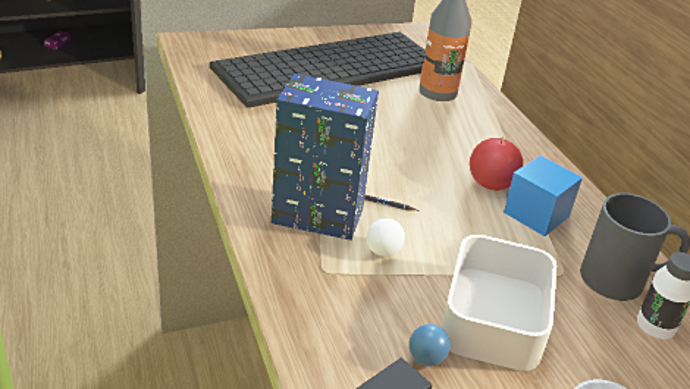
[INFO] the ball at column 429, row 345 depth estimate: 699 millimetres
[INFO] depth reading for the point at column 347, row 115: 768 millimetres
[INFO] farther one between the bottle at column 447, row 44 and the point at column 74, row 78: The point at column 74, row 78
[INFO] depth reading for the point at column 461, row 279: 820 millimetres
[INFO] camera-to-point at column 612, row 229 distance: 779 millimetres
